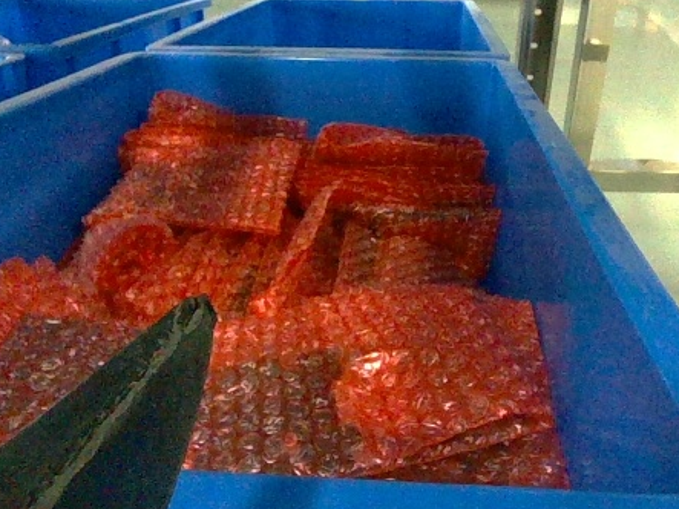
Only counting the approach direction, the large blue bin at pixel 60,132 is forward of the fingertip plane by 0.311 m.
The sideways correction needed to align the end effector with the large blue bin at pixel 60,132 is 0.254 m left.
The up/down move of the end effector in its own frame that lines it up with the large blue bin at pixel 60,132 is 0.116 m down.
